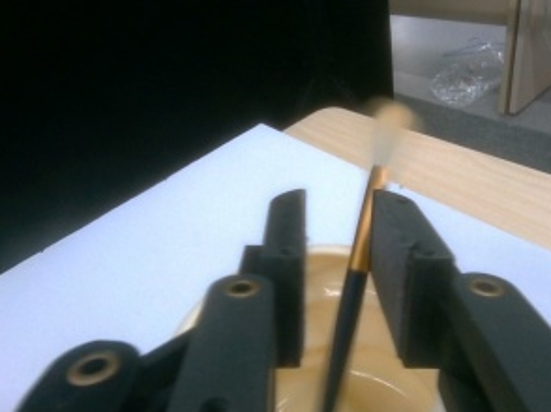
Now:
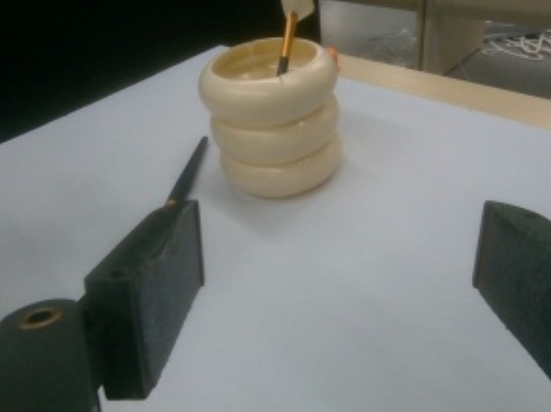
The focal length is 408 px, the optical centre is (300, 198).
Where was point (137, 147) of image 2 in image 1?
hidden
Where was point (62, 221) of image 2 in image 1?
out of view
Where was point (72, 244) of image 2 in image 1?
out of view
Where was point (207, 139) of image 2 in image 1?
hidden
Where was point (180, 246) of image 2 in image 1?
on the gripper
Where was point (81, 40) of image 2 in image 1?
[51, 150]
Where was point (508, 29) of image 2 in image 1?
out of view
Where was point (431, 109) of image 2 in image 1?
out of view
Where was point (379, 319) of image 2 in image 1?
out of view
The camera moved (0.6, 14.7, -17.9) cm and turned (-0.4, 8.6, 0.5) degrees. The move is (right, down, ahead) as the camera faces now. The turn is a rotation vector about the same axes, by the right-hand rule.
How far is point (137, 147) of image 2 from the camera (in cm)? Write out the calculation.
Same point in image 1: hidden, so can't triangulate
Depth by eye: about 40.9 cm
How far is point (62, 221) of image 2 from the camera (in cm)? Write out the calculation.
Same point in image 1: out of view, so can't triangulate
Depth by eye: about 33.3 cm
